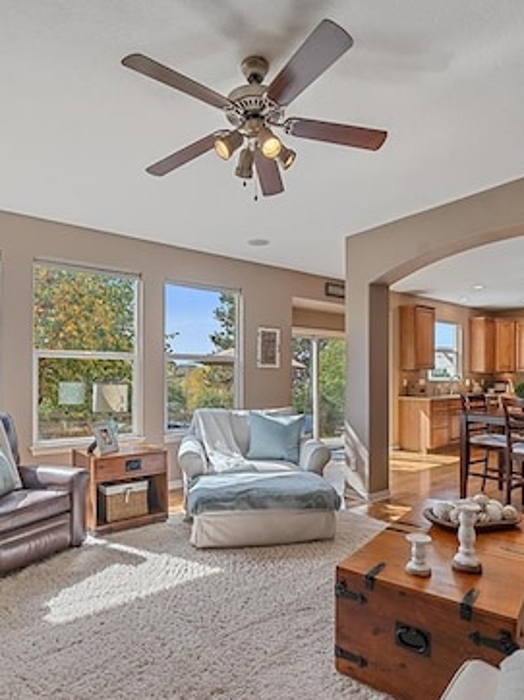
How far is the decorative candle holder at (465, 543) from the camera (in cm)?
199.0
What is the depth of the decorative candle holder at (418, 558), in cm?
193.5
